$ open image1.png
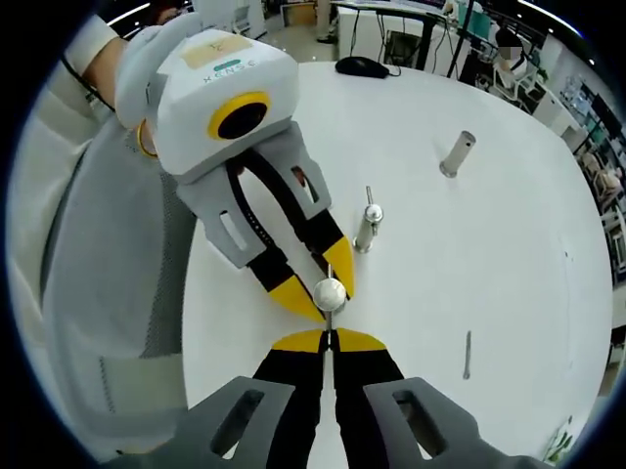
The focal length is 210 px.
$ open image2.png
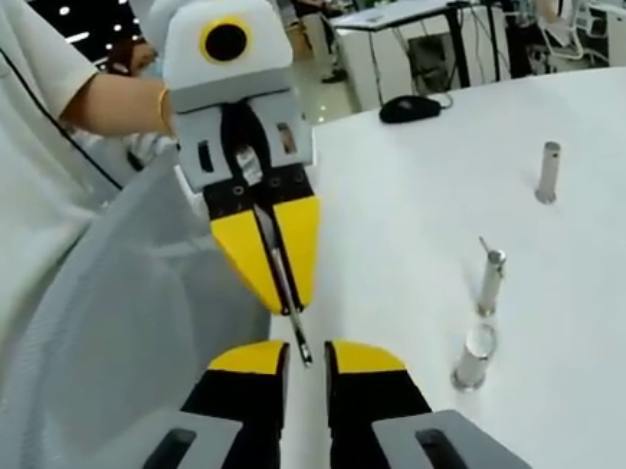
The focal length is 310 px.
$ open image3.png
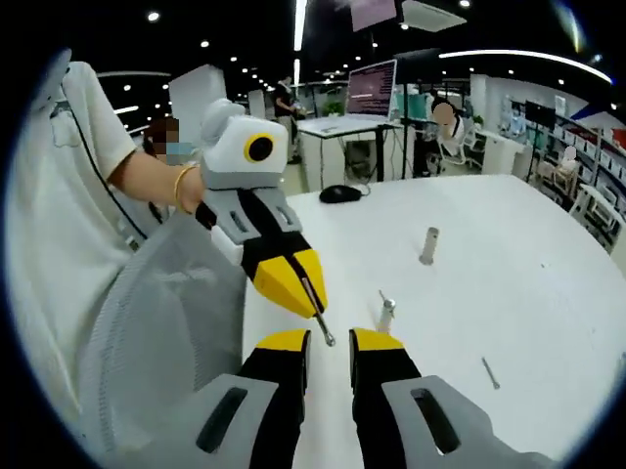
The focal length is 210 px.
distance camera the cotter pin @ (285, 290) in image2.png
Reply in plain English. The cotter pin @ (285, 290) in image2.png sits 12.2 cm from the camera.
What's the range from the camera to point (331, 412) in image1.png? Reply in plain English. Point (331, 412) in image1.png lies at roughly 13.7 cm from the camera.
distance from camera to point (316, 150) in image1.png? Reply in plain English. The estimated depth of point (316, 150) in image1.png from the camera is 24.0 cm.
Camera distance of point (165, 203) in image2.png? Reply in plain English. The distance between the camera and point (165, 203) in image2.png comes out to 26.8 cm.
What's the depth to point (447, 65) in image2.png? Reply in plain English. The range from the camera to point (447, 65) in image2.png is 207.9 cm.
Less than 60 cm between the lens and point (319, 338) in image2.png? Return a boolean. True
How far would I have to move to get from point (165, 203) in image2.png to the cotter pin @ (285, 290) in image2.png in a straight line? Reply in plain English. Measured point to point, point (165, 203) in image2.png and the cotter pin @ (285, 290) in image2.png are 20.2 cm apart.
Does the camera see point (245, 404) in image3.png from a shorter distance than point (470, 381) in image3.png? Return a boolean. True
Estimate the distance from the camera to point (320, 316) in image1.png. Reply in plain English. The picture puts point (320, 316) in image1.png at a depth of 13.6 cm.
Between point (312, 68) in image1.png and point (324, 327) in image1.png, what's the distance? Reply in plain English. The distance from point (312, 68) in image1.png to point (324, 327) in image1.png is 48.0 cm.
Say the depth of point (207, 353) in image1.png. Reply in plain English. The distance from the camera to point (207, 353) in image1.png is 15.8 cm.
